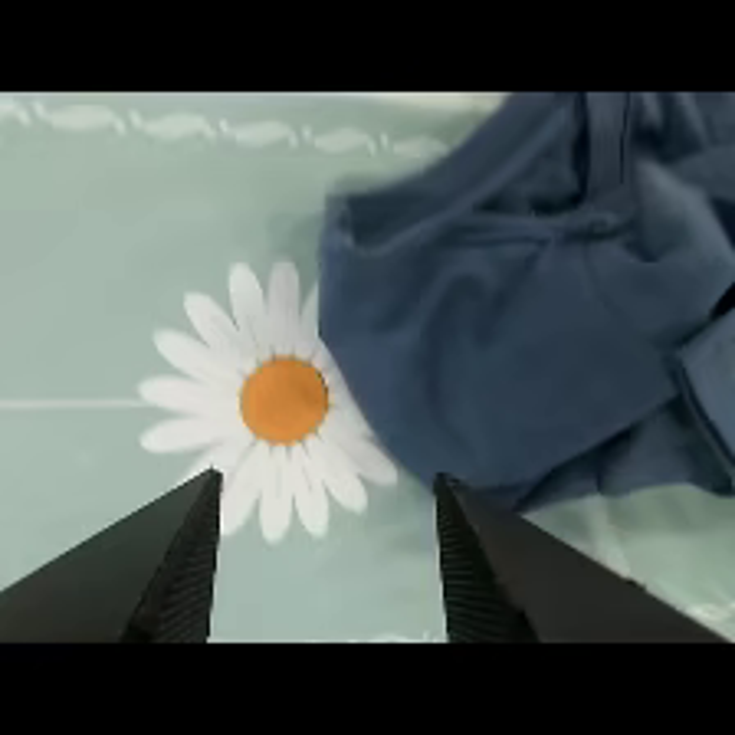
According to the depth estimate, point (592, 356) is 34.7cm from the camera.
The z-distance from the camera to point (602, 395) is 34.8cm.
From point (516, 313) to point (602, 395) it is 5.2cm.
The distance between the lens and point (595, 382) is 34.8cm.
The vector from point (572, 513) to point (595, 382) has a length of 7.0cm.
